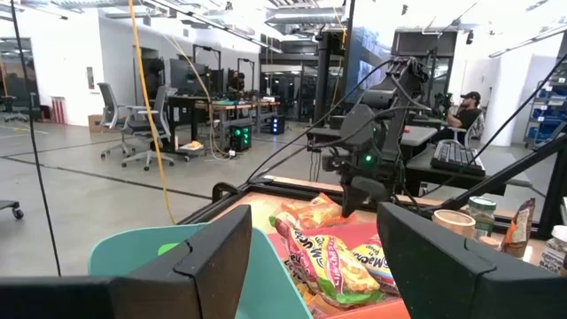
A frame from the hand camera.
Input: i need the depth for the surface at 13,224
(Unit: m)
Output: Approximately 2.257 meters
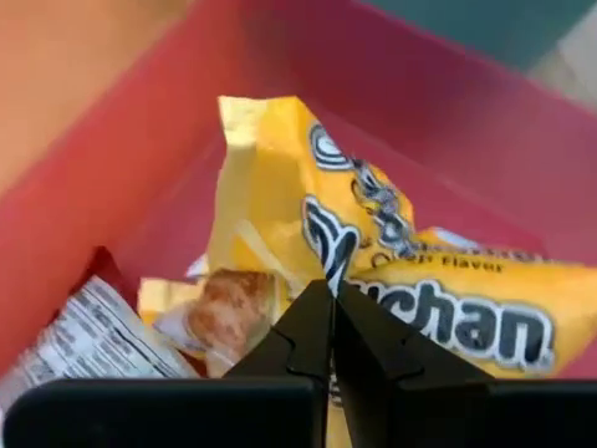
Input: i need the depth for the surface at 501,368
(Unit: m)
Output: Approximately 0.095 meters
